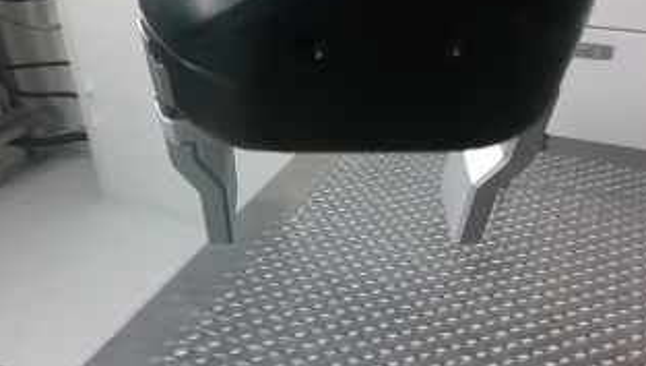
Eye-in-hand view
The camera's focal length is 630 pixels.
the table at x=469, y=354 distance from viewpoint	0.5 m.
closer one (pixel x=512, y=183, pixel x=199, y=207)	Pixel x=512, y=183.
range to pixel x=112, y=187	1.9 m.
range pixel x=83, y=209 to pixel x=36, y=29	0.6 m.
